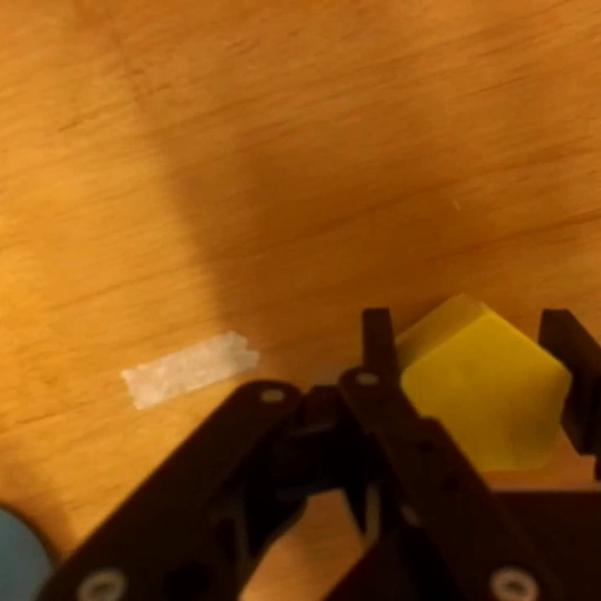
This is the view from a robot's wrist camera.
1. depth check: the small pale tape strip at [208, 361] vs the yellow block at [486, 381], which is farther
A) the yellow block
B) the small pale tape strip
B) the small pale tape strip
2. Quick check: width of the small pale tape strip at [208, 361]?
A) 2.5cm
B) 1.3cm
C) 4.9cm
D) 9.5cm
B) 1.3cm
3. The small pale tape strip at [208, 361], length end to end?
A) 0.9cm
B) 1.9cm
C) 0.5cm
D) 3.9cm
D) 3.9cm
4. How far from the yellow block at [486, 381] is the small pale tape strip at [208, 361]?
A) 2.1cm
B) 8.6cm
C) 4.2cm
B) 8.6cm
